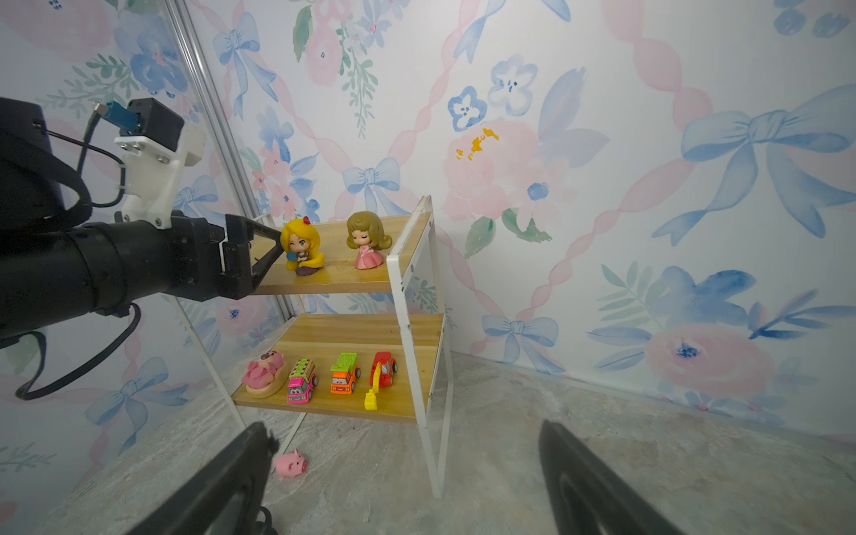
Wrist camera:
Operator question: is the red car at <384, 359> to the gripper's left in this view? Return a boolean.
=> true
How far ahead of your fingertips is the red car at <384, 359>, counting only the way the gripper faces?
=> Roughly 9.8 in.
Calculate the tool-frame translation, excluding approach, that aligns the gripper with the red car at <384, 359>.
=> Left by 0.9 in / down by 7.9 in.
